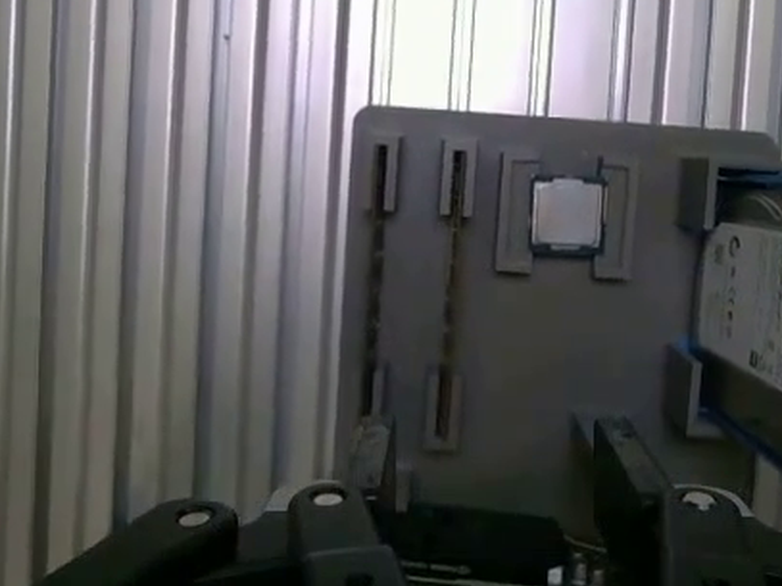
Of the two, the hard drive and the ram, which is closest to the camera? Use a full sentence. Of the ram and the hard drive, the one nearer the lens is the hard drive.
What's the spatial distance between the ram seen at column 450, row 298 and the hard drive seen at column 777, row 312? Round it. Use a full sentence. A string stretched from the ram to the hard drive would measure 15 centimetres.
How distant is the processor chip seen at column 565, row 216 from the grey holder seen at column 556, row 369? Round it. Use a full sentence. A string stretched from the grey holder to the processor chip would measure 8 centimetres.
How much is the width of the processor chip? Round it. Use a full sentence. The real width of the processor chip is roughly 3 centimetres.
